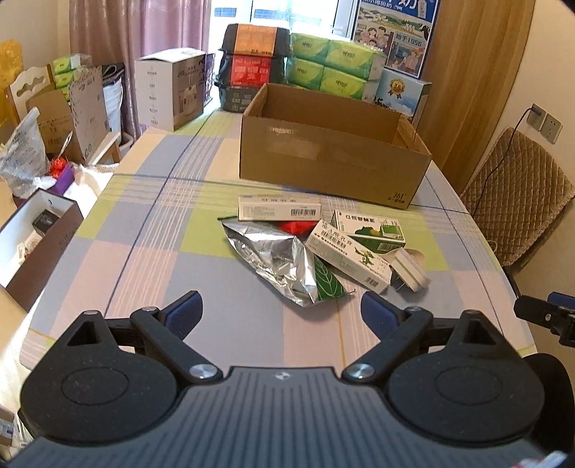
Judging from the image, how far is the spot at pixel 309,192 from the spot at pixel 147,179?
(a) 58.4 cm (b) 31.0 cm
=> b
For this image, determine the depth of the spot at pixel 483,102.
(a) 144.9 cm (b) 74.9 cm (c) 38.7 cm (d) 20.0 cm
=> b
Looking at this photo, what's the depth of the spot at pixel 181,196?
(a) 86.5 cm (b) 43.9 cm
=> b
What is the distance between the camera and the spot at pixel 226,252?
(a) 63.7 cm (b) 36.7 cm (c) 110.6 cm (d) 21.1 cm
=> b
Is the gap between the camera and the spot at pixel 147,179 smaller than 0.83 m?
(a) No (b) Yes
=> b
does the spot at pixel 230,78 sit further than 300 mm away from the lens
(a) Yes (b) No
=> a
